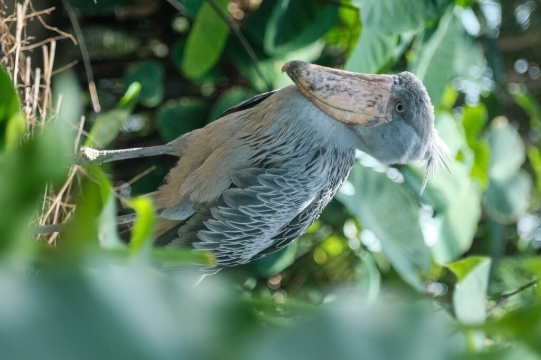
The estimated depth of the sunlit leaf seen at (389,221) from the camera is 1.94 m.
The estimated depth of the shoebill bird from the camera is 1.42 m.
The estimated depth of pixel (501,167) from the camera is 2.38 m.
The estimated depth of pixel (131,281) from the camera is 0.73 m.
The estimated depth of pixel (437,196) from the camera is 2.02 m.
